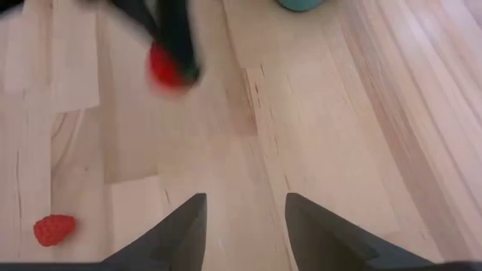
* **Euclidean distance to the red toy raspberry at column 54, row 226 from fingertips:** 17.2 centimeters
